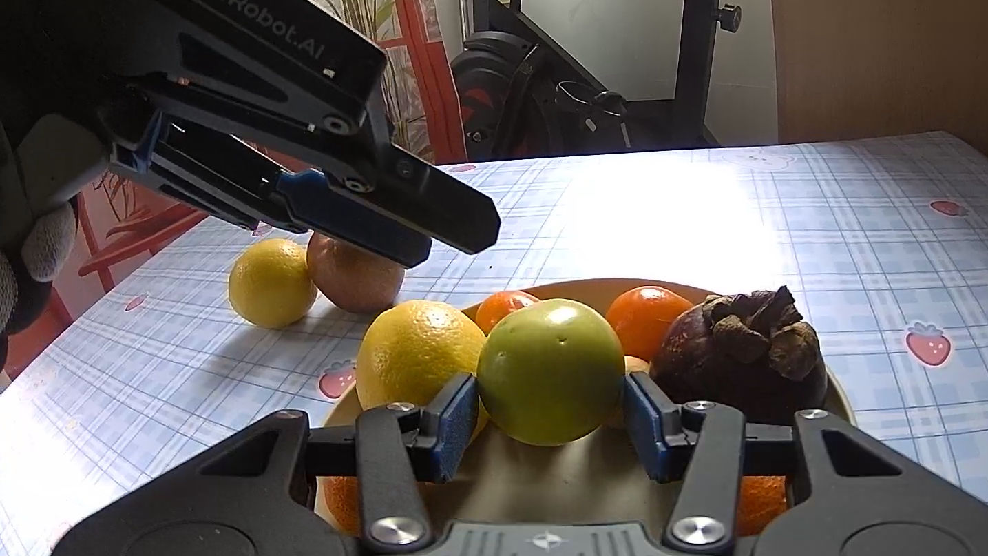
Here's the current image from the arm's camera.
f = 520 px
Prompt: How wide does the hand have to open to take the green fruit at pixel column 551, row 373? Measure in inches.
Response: That'd be about 1.5 inches.

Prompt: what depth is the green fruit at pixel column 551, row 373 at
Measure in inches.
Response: I'd say 4.9 inches.

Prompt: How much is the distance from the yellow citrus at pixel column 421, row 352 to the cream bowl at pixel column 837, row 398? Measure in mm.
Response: Roughly 144 millimetres in a straight line.

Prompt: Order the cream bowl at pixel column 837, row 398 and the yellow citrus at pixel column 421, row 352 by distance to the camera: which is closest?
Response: The cream bowl is closer.

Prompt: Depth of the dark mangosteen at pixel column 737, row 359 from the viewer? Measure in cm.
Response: Estimated at 13.8 centimetres.

